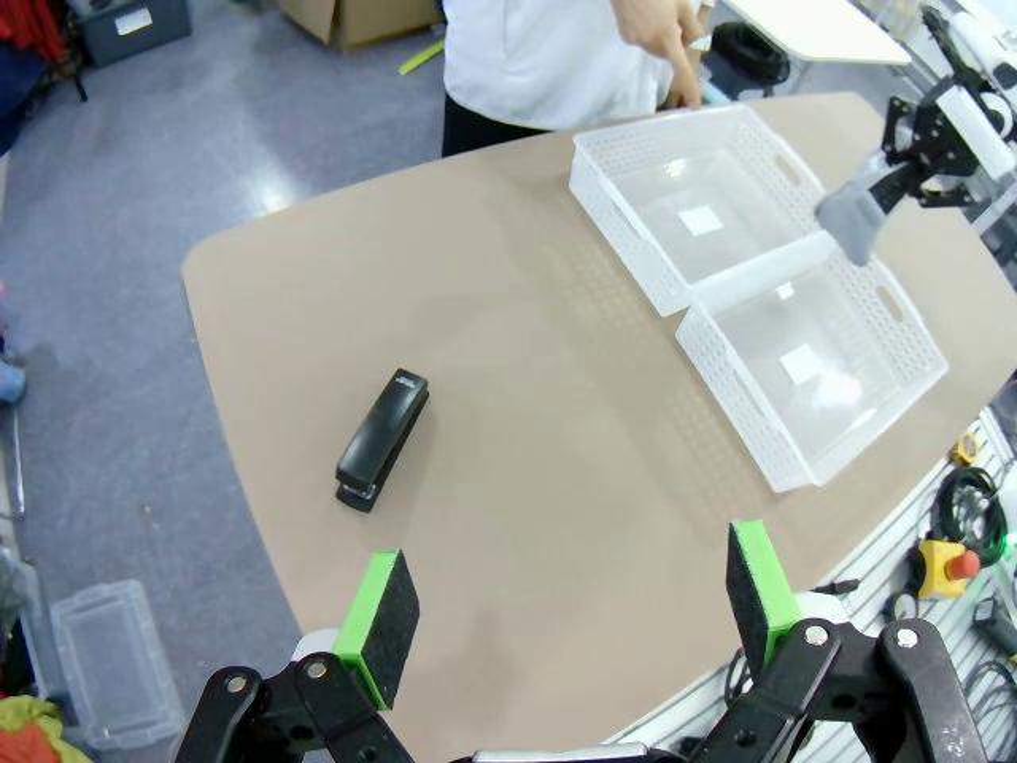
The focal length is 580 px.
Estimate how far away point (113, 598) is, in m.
1.134
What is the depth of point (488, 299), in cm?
56.1
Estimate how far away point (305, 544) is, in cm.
44.3
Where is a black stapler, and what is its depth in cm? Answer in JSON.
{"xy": [372, 452], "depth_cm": 42.6}
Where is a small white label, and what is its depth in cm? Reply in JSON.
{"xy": [132, 24], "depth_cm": 178.9}
